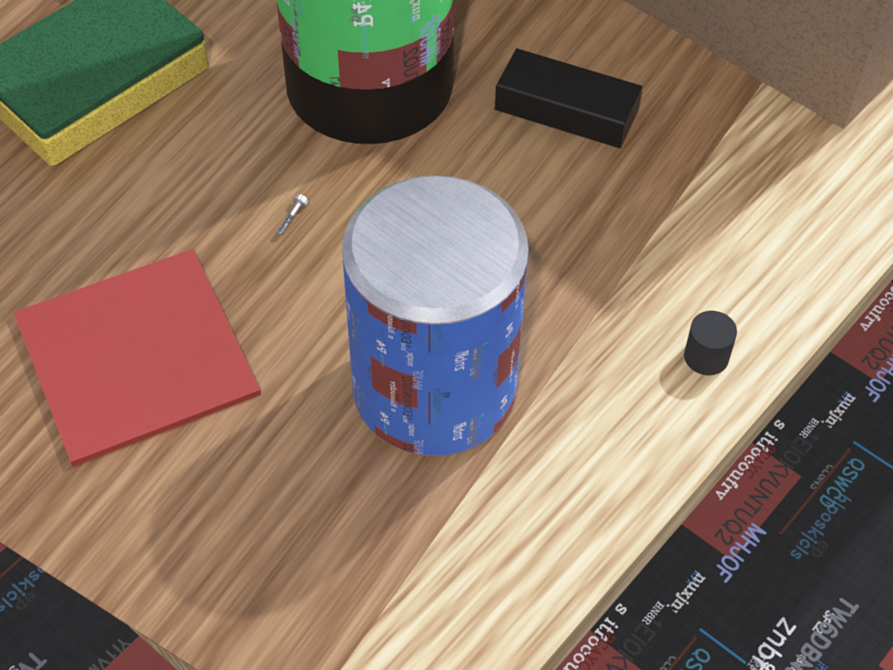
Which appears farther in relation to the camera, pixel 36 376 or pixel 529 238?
pixel 529 238

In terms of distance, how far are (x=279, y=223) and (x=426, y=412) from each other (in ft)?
0.516

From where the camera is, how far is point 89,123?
30.04 inches

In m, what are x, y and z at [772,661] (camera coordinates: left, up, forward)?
(-0.286, -0.286, 1.336)

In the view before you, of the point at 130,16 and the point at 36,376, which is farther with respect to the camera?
the point at 130,16

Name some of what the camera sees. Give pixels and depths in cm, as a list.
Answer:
- can (434, 313): 58.4 cm
- tile (135, 356): 69.7 cm

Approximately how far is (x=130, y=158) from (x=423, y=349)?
24.6 cm

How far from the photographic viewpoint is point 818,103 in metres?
0.786

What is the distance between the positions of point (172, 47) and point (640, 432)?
31.1 centimetres

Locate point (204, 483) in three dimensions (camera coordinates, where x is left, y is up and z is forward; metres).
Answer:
(0.106, -0.065, 0.664)

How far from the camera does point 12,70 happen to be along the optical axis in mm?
767

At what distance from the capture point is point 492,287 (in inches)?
23.21

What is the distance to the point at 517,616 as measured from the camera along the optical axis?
0.631 m

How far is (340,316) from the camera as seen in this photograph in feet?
2.348

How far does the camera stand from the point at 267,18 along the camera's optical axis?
0.827 m

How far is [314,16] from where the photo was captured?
2.338 feet

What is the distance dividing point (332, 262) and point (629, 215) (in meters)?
0.149
